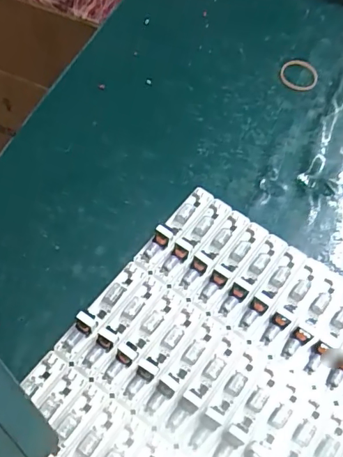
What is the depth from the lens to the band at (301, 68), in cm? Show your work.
Edge pixels: (278, 76), (318, 76)
Real size across the view ~ 3.2 cm
Size in the image = 318 - 278 = 40 px
Focal length ~ 470 px
Depth = focal length * real size / size in the image = 470 * 3.2 / 40 = 37.6 cm
